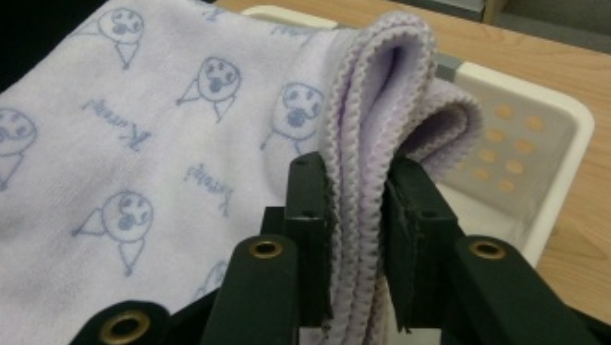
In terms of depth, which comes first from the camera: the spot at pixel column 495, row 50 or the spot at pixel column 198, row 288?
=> The spot at pixel column 198, row 288.
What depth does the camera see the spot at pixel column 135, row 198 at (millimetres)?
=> 132 mm.
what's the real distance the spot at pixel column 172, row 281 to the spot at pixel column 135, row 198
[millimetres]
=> 34 mm.
